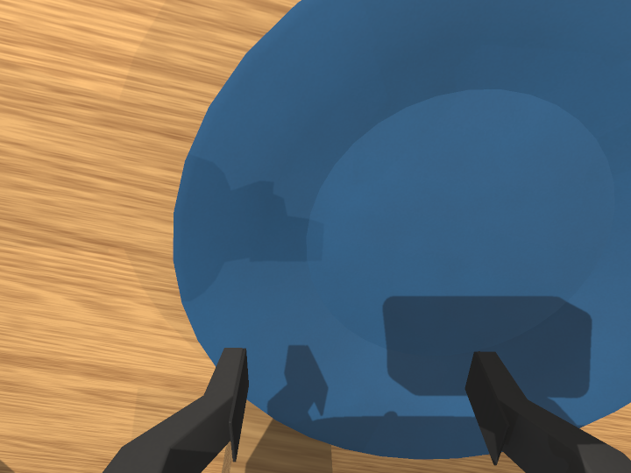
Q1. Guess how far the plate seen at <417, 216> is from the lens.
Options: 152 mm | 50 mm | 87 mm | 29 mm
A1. 152 mm

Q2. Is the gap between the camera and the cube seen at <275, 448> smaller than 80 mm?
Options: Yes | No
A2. No

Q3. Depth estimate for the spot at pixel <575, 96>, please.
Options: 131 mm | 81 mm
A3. 131 mm

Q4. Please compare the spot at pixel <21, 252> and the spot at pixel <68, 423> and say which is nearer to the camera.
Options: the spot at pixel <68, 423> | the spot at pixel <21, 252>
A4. the spot at pixel <21, 252>

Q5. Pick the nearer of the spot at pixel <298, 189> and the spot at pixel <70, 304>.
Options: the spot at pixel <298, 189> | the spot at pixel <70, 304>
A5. the spot at pixel <298, 189>

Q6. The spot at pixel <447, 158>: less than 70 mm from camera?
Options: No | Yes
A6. No

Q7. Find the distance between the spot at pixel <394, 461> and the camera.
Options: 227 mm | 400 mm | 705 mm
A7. 227 mm

